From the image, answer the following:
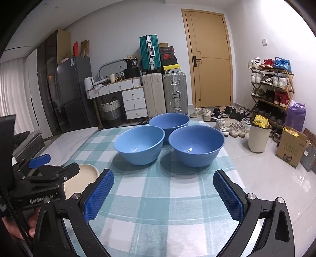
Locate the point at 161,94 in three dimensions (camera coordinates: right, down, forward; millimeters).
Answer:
(-36, -620, 1700)

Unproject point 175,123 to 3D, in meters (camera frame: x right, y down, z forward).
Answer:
(0.051, -0.061, 0.541)

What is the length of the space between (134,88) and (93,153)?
56.24 inches

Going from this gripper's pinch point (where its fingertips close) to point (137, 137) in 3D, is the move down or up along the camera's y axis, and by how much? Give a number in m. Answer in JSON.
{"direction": "up", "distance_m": 0.036}

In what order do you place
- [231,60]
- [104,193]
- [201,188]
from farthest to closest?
1. [231,60]
2. [201,188]
3. [104,193]

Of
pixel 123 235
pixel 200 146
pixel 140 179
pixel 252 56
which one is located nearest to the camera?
pixel 123 235

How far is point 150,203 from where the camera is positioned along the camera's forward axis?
10.08 inches

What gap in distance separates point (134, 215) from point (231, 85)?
2652mm

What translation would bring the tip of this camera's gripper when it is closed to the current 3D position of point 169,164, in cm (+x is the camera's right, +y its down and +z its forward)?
(1.8, 4.9, 24.6)

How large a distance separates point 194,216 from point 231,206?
188 millimetres

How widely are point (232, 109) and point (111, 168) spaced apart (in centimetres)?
204.2

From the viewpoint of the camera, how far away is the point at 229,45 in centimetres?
164.3

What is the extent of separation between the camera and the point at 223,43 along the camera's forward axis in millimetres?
1650

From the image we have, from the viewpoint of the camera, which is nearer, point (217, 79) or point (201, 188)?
point (201, 188)

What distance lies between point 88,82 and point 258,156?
248.4 centimetres

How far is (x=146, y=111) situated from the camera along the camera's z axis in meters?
1.826

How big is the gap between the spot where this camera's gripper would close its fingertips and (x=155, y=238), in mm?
170

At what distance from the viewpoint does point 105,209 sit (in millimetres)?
239

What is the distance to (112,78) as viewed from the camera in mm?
1578

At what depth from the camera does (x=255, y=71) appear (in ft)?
3.638

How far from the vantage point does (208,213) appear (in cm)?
21.2

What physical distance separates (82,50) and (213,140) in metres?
2.720

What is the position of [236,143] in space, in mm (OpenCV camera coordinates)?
(784, 67, 1132)

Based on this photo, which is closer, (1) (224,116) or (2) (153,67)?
(2) (153,67)

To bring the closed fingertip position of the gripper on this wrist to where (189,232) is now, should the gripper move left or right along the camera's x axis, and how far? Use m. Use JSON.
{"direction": "right", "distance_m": 0.050}

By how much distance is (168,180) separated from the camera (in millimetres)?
317

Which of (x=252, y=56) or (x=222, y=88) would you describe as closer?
(x=252, y=56)
